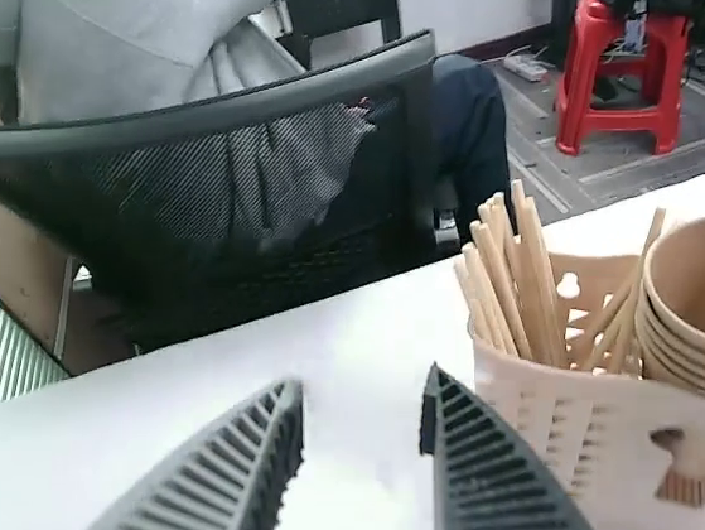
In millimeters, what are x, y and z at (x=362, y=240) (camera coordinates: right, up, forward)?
(12, 29, 663)

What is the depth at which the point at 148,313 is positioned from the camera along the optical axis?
691 mm

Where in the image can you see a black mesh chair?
(246, 192)

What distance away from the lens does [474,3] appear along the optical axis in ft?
7.384

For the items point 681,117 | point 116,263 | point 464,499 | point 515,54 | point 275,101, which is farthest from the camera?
point 515,54

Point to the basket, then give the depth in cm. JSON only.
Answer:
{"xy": [587, 424], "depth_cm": 25.8}

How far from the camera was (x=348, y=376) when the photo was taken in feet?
1.478

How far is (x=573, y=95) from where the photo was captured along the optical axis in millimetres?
1802

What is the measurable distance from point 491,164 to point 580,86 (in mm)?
1167

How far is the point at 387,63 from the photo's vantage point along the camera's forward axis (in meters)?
0.450

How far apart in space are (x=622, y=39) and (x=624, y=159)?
13.49 inches

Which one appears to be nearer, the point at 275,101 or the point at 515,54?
the point at 275,101

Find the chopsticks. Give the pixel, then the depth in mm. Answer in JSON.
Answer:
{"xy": [517, 279], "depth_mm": 299}

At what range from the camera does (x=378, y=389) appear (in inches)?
17.23

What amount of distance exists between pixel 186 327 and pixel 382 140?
33.3 cm

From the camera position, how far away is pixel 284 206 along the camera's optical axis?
1.869ft

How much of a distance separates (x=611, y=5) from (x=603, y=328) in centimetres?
164.9

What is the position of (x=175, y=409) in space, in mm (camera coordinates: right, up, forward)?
(-142, -116, 452)

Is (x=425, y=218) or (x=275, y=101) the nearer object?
(x=275, y=101)

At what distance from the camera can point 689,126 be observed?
6.061 ft
